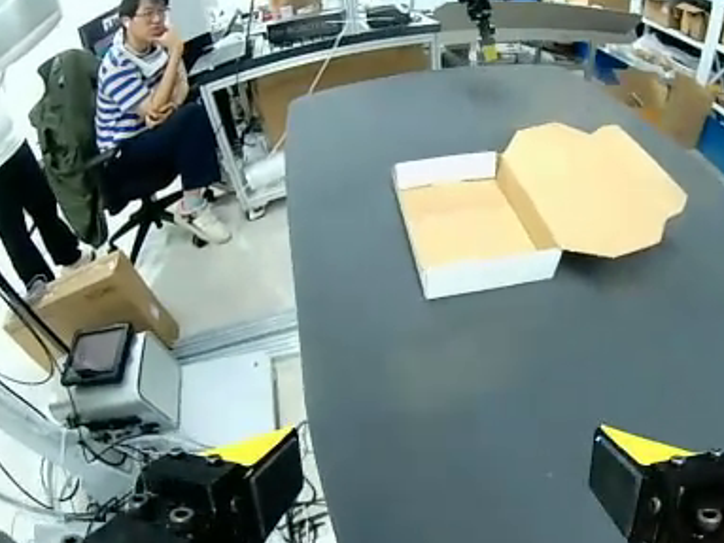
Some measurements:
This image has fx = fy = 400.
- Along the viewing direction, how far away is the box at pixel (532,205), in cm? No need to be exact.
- 42 cm
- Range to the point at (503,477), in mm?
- 262 mm
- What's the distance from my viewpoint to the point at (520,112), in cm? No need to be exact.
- 66 cm
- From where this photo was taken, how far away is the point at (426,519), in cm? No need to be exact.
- 25 cm
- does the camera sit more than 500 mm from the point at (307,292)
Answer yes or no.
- no
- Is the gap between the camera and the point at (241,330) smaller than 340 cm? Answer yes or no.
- yes
